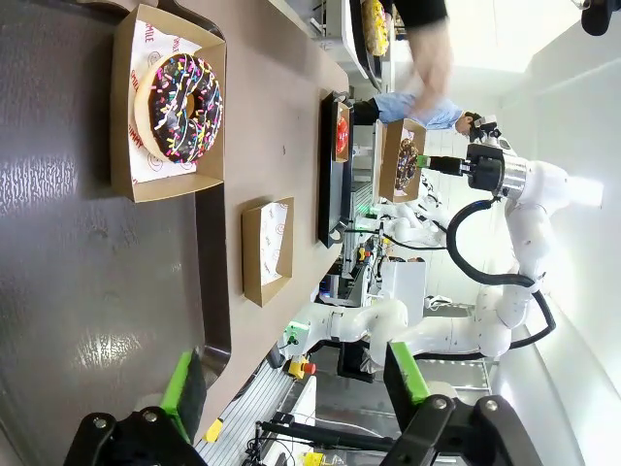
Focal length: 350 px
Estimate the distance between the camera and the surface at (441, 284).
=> 4.23 m
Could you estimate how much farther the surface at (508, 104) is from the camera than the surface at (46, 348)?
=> 3.94 m
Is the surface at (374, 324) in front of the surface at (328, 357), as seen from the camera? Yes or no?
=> yes
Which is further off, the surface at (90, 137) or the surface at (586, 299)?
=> the surface at (586, 299)
